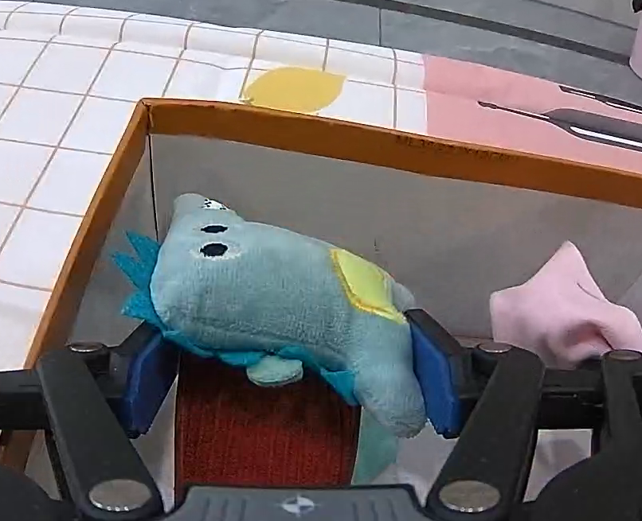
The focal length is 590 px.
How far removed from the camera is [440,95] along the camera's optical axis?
0.38 meters

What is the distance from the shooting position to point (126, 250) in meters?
0.18

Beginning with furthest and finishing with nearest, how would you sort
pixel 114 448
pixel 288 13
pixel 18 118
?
pixel 288 13
pixel 18 118
pixel 114 448

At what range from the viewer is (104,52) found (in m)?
0.37

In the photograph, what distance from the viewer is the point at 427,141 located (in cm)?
18.9

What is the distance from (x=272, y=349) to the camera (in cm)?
13.3

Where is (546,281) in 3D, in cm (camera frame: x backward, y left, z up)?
(-17.9, -7.1, -0.8)

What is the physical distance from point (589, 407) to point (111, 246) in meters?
0.13

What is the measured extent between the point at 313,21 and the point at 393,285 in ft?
3.85

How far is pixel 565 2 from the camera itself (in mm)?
1419

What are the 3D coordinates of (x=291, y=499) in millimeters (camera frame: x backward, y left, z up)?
(-64, 3, -27)

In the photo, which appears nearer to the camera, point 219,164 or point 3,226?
point 219,164

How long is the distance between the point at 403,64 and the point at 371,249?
221 millimetres

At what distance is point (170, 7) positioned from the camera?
1.17m

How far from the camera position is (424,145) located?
0.19 m

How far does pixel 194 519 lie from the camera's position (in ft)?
0.20

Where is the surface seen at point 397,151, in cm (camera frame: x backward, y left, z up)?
(-19.2, -2.5, 3.5)

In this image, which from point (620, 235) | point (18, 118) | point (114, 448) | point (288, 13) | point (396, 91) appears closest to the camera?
point (114, 448)

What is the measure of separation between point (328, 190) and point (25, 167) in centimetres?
18.6

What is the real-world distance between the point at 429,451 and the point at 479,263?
7.7 centimetres

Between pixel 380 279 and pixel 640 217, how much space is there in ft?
0.40

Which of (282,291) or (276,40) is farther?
(276,40)

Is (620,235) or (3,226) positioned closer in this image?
(620,235)
